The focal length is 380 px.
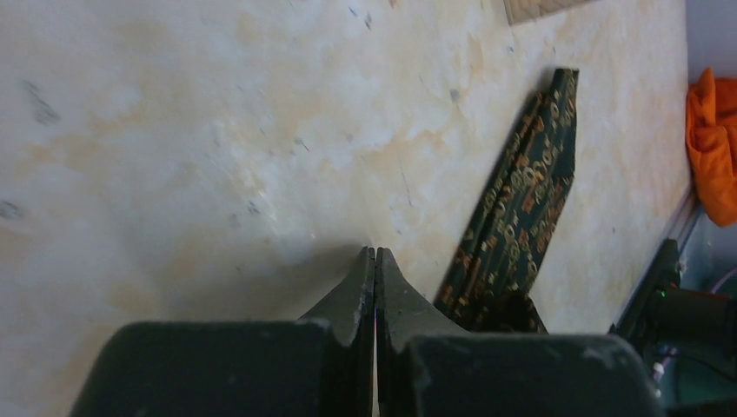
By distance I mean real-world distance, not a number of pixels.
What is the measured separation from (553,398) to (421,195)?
14.5 cm

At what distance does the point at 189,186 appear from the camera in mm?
110

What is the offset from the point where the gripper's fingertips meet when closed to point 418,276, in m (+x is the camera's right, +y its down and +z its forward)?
(0.021, 0.012, 0.026)

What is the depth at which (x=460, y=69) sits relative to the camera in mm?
184

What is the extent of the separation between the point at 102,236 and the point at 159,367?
0.085m

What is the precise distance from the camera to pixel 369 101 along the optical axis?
0.150 m

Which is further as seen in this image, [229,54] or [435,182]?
[435,182]

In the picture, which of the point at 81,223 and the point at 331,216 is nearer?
the point at 81,223

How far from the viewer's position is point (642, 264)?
1.298 ft

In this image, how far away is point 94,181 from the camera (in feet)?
0.313

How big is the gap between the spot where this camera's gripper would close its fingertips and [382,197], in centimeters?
2.6

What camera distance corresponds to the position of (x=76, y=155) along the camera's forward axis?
0.093 metres

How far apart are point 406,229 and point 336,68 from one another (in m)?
0.074

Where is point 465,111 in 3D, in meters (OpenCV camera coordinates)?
(0.046, -0.049, 0.189)

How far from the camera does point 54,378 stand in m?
0.093

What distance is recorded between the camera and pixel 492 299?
0.661 ft

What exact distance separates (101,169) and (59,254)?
23mm

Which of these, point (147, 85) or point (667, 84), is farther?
point (667, 84)

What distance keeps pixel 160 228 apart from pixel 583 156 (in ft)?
0.932

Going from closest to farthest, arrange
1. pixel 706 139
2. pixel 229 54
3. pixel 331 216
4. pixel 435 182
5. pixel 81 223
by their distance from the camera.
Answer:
1. pixel 81 223
2. pixel 229 54
3. pixel 331 216
4. pixel 435 182
5. pixel 706 139

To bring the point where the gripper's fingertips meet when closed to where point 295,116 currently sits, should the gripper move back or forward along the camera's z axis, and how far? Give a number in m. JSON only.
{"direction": "back", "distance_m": 0.019}

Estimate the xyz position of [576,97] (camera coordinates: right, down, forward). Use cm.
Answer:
(13.3, -7.3, 24.5)

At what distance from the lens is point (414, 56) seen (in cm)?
16.4

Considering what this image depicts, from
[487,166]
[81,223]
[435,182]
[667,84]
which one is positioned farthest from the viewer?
[667,84]

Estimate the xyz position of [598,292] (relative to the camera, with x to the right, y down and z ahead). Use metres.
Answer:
(0.194, 0.072, 0.323)

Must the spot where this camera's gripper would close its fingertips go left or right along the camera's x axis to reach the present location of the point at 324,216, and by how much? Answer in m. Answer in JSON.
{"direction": "left", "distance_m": 0.019}

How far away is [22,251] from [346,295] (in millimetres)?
77
